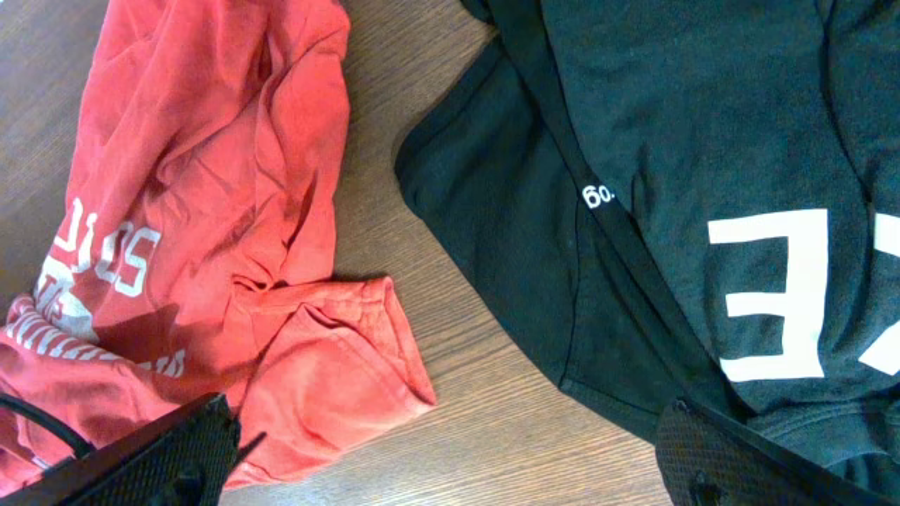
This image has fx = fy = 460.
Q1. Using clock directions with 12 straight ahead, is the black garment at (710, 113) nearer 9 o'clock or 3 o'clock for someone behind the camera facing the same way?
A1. 3 o'clock

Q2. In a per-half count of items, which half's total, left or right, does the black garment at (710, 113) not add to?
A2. Left

